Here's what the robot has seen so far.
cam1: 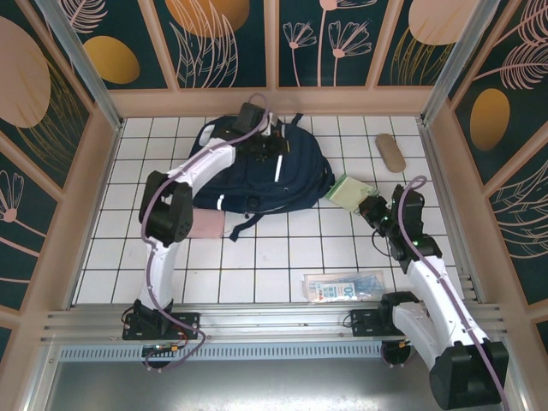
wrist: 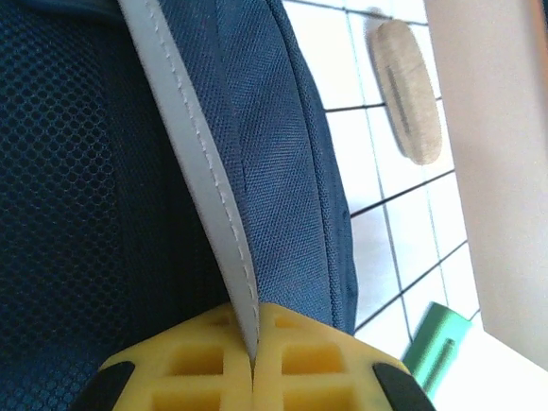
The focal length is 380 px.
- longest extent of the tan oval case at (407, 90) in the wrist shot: 16 centimeters
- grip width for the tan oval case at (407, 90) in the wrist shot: 5 centimeters
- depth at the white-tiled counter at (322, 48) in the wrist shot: 35 centimeters
